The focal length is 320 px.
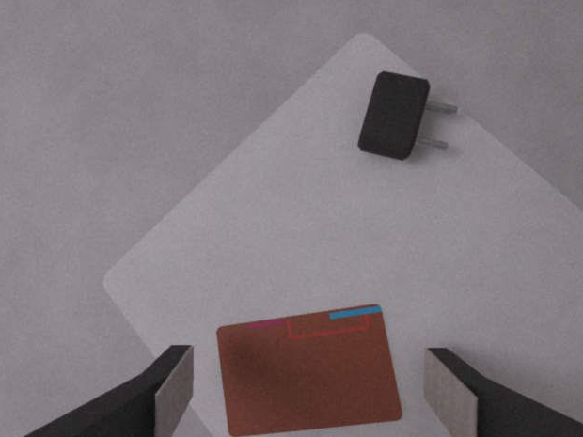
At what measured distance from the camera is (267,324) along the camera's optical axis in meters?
0.17

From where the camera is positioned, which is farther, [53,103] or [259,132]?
[53,103]

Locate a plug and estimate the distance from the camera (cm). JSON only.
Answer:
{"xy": [399, 117], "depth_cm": 15.2}

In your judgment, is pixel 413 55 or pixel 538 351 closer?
pixel 538 351

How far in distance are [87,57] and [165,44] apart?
5.3 cm

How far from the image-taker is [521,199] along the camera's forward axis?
158 mm

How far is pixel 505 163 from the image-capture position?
6.36 inches

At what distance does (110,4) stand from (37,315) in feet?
0.65

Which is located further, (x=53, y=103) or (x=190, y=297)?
(x=53, y=103)

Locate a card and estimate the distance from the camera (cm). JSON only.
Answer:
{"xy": [307, 372], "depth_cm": 16.2}

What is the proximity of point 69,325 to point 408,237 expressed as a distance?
0.19 m

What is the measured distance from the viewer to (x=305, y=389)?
0.528ft

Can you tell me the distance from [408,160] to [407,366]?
0.10 metres

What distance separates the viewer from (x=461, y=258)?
0.16 m

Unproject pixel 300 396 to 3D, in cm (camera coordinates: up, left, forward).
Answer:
(-8.8, -0.4, 16.1)

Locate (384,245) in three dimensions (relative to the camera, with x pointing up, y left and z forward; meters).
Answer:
(-0.014, -0.047, 0.165)

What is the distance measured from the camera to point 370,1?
18.4 centimetres

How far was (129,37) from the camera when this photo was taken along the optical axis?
20.4cm

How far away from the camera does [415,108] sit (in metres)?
0.15
